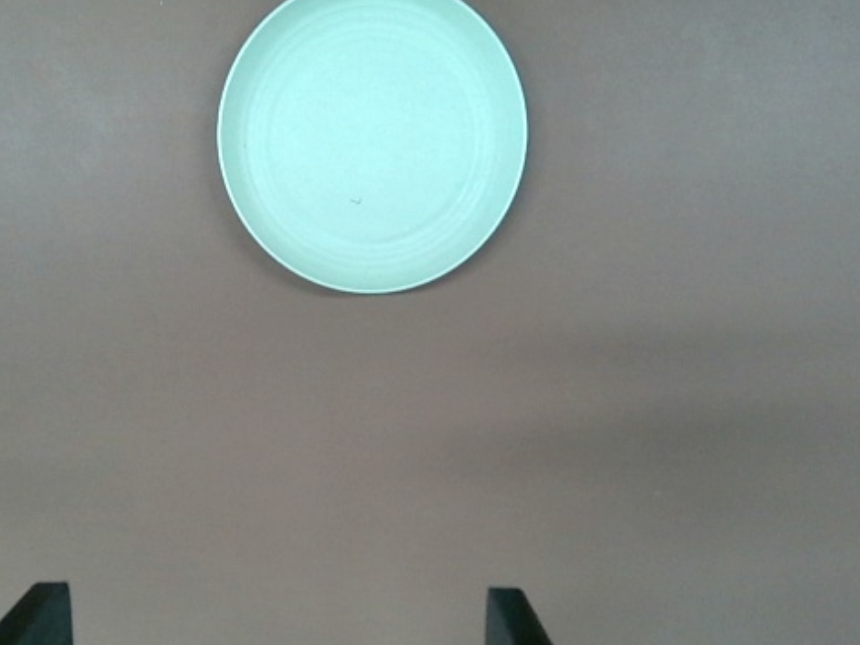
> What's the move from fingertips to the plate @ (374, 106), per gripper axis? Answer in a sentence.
Getting the fingertips onto the plate requires moving 5 centimetres to the right, 20 centimetres up and 39 centimetres forward.
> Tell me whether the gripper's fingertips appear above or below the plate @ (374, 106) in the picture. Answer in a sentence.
In the picture, the gripper's fingertips are below the plate @ (374, 106).
